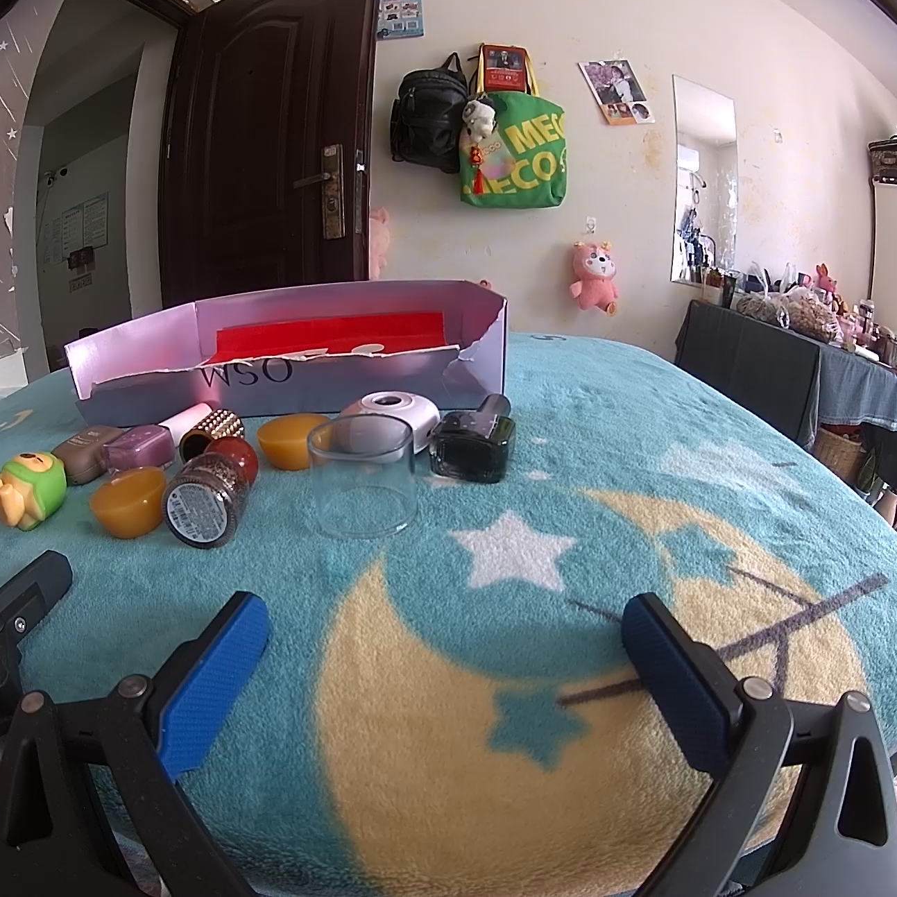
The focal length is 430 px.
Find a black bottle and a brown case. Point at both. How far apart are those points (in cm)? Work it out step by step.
Black bottle: at (469, 447), depth ≈ 17.4 cm
Brown case: at (80, 454), depth ≈ 16.8 cm
Difference in the image plane ≈ 20.9 cm
Depth difference = 17.4 − 16.8 = 0.6 cm
Total distance = √(difference in the image plane² + depth difference²) = √(20.9² + 0.6²) = 20.9 cm
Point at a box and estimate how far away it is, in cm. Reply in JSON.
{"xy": [168, 372], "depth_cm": 21.1}
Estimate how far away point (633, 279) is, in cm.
124.4
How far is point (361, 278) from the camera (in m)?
0.98
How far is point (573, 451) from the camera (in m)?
0.21
